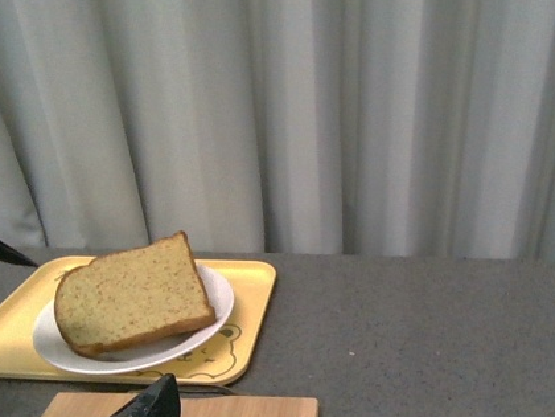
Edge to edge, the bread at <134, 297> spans 144 mm.
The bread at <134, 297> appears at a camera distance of 532 mm.
